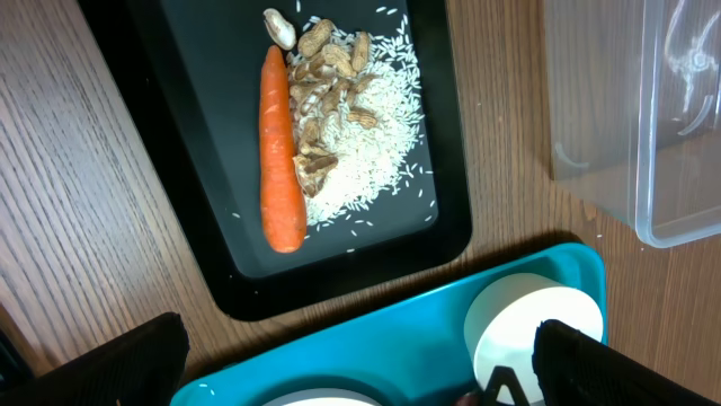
Query: Along the gripper's forward direction, how far do the fingertips have left to the black tray at (214, 169), in inches?
Result: approximately 6.6 inches
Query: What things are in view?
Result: Carrot, peanuts, rice, black tray, blue tray, white cups, clear plastic container, black gripper fingers, wooden table.
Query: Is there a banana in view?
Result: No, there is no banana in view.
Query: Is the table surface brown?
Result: Yes, it's brown.
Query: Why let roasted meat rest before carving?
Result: Resting helps the meat keep its juices when it is cut.
Query: Determine if the black tray at (214, 169) is positioned left of the end effector.
Result: yep
